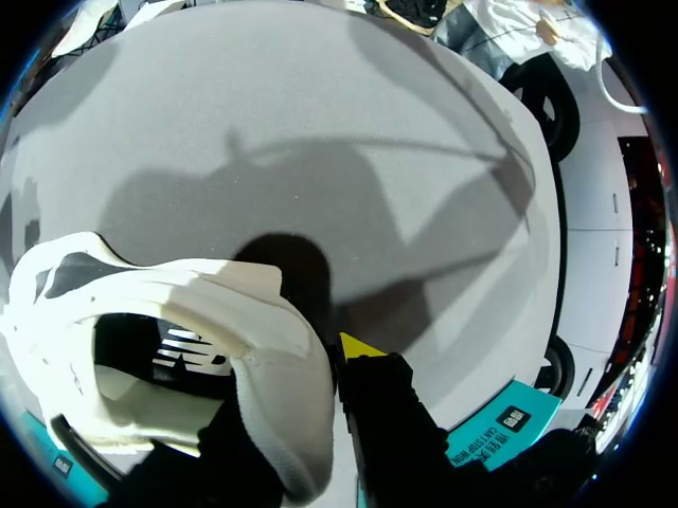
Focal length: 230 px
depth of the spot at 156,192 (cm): 12.0
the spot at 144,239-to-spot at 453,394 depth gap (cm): 10.2
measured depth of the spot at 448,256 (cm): 19.9
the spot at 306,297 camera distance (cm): 15.7
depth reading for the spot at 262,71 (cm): 13.7
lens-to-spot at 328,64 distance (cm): 15.5
